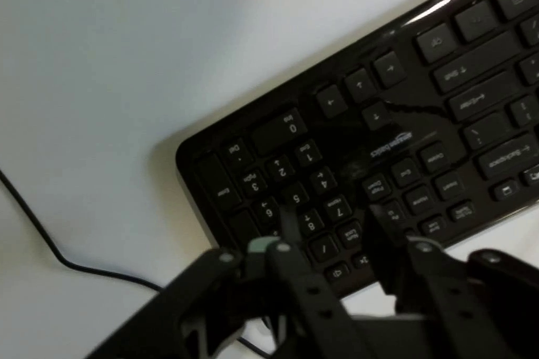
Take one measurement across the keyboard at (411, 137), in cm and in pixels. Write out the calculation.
Real span ≈ 13.5 cm
Opposite edges: (362, 38), (461, 239)
Span in the image = √((461 - 362)² + (239 - 38)²) = 224 px
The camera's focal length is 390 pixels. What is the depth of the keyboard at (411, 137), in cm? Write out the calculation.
Depth = focal length × real span / span in the image = 390 × 13.5 / 224 = 23.5 cm
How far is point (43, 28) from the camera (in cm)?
24.7
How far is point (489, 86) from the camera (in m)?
0.22
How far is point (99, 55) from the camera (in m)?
0.25
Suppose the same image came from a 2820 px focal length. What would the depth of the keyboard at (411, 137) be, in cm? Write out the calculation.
Depth = focal length × real span / span in the image = 2820 × 13.5 / 224 = 170.0 cm
